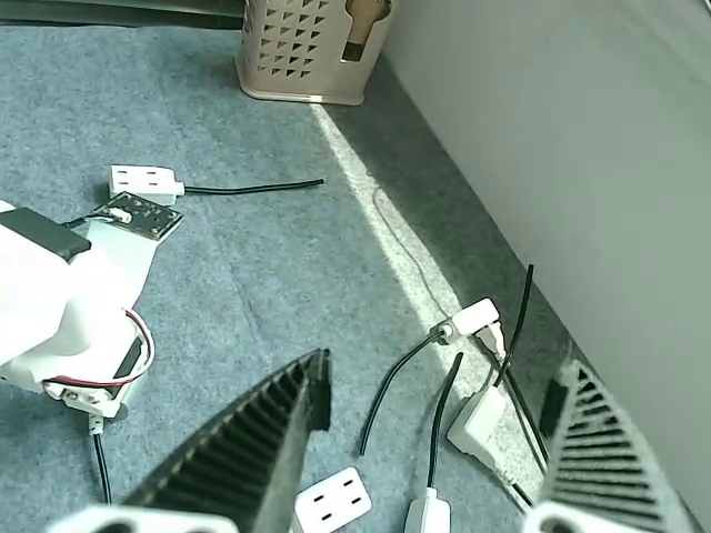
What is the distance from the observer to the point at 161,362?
351mm

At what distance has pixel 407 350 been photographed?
424 millimetres

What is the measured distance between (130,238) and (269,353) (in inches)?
5.85

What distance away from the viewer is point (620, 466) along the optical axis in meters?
0.084

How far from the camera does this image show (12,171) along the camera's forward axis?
0.391 m

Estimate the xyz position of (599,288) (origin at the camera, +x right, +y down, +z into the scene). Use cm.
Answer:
(21.1, 1.8, 46.0)

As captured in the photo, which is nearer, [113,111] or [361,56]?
[113,111]

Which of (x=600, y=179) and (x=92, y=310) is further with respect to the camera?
(x=600, y=179)

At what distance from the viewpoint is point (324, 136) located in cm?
53.2

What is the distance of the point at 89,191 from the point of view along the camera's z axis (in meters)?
0.404

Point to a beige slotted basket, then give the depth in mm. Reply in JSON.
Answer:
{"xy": [311, 49], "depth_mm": 498}

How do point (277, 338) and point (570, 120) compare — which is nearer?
point (277, 338)

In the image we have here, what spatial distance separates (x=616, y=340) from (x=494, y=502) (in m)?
0.188

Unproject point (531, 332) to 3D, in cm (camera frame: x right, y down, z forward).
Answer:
(15.6, 6.2, 48.1)

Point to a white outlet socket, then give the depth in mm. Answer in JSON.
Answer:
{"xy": [334, 500], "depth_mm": 320}

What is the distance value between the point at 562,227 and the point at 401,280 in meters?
0.163

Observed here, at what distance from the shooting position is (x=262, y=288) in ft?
1.343

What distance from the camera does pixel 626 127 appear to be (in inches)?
16.08

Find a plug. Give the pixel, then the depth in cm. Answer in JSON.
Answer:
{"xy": [429, 515], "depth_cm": 32.9}

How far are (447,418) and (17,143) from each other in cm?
41.1
